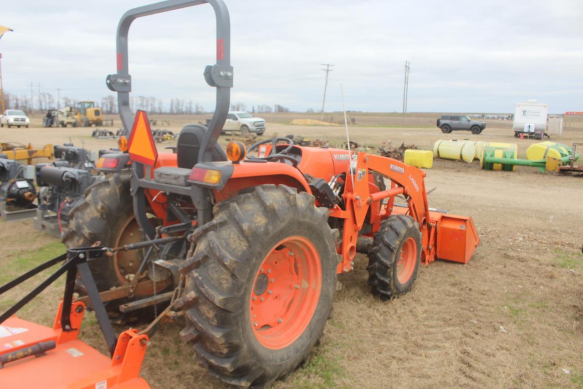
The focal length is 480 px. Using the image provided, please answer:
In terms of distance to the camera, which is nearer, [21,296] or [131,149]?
[131,149]

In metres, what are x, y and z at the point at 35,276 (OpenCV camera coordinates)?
(-3.02, 0.96, 5.63)

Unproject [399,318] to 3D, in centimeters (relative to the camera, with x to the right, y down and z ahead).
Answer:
(104, 119, 460)

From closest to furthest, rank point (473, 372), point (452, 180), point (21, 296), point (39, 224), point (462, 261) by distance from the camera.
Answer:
point (473, 372)
point (21, 296)
point (462, 261)
point (39, 224)
point (452, 180)

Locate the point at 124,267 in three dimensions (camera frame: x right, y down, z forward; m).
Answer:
(-1.46, 0.64, 4.16)

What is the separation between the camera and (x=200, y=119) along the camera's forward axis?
214 ft

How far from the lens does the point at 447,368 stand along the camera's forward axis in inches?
145

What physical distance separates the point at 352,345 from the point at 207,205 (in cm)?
177

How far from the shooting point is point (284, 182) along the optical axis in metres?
3.79

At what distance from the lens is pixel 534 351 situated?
13.0 feet

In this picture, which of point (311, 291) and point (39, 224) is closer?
point (311, 291)

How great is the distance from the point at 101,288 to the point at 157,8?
224cm

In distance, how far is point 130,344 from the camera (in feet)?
8.79

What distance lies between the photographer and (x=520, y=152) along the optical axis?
21.8 meters

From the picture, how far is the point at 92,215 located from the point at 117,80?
42.4 inches

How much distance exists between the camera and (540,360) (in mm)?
3814

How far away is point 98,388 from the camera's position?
2.60 meters

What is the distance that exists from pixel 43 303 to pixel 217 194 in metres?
2.67

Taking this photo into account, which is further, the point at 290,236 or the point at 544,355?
the point at 544,355

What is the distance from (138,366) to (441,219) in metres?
4.61

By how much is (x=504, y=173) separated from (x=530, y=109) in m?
21.2

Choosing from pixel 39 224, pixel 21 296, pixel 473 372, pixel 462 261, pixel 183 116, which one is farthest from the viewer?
pixel 183 116

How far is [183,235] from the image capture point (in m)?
3.71
